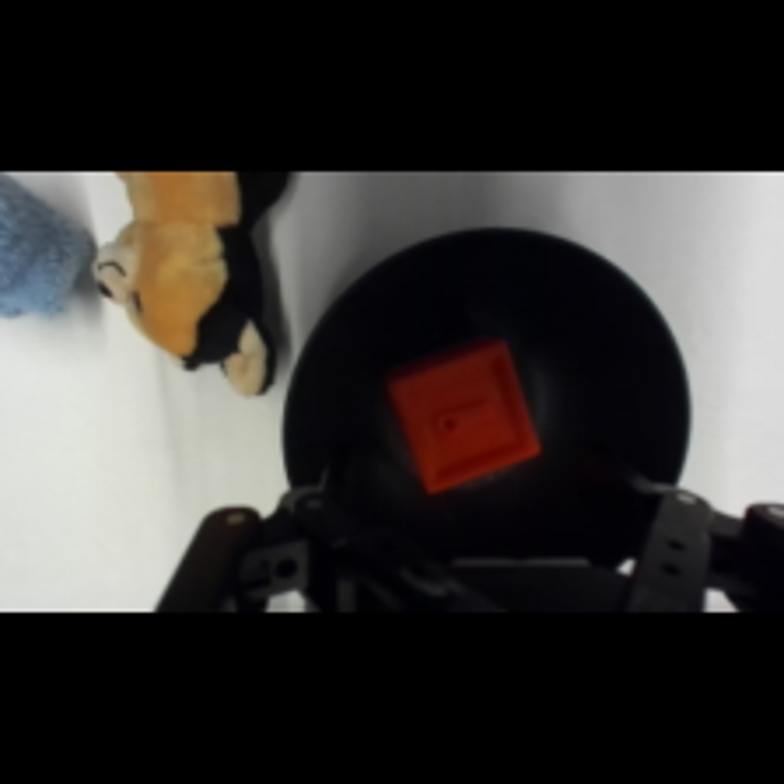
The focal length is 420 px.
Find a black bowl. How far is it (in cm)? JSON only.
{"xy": [600, 369], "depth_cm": 21.1}
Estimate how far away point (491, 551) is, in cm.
22.9
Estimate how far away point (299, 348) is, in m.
0.235
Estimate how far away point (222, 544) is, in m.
0.092
